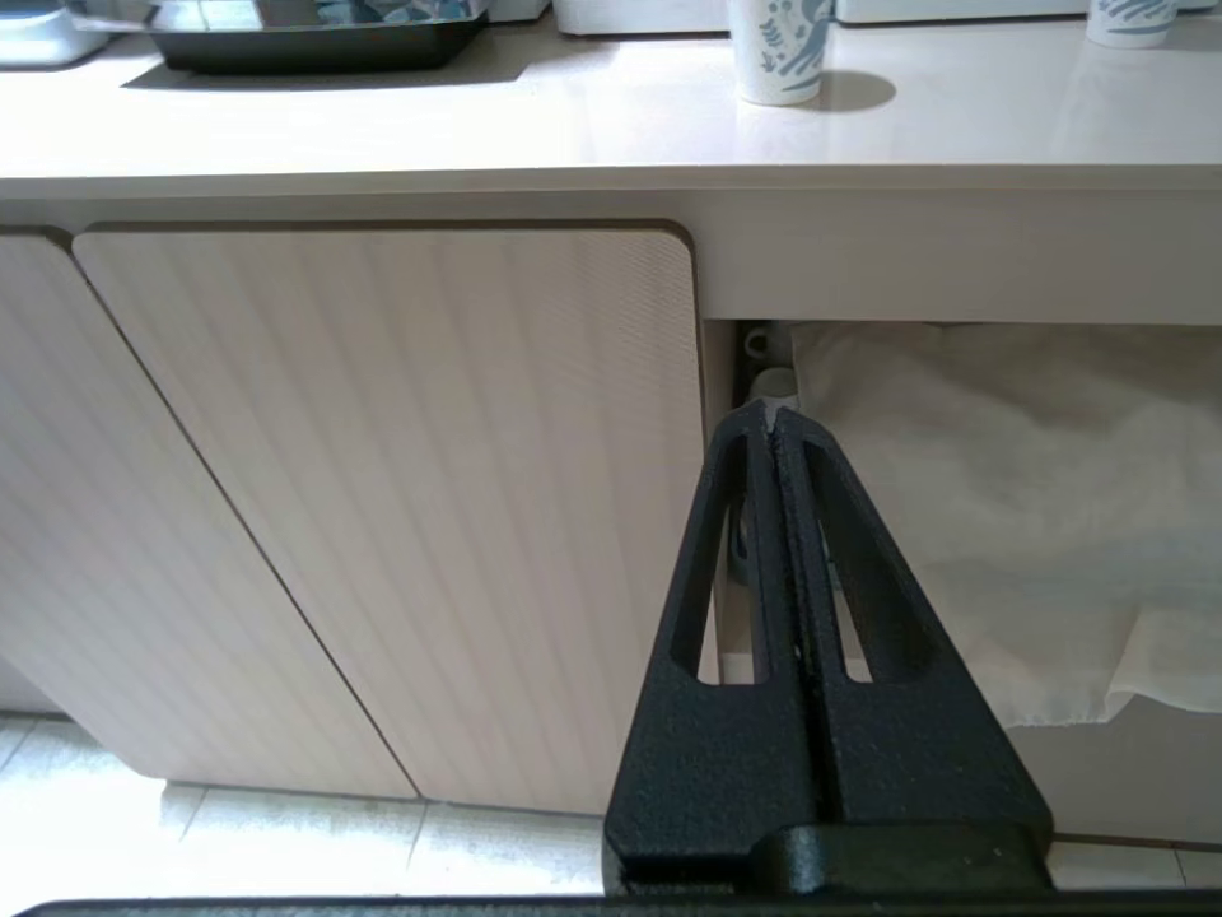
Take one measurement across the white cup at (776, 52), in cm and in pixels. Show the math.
Physical span ≈ 5.4 cm
Opposite edges: (735, 52), (824, 52)
Apparent span = 824 − 735 = 89 px
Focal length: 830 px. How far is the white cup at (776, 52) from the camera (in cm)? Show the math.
Depth = focal length × physical span / apparent span = 830 × 5.4 / 89 = 50.4 cm
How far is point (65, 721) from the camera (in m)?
1.248
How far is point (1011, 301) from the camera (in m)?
0.510
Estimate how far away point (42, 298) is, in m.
0.568
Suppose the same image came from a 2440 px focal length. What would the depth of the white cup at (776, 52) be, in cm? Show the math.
Depth = focal length × physical span / apparent span = 2440 × 5.4 / 89 = 148.0 cm
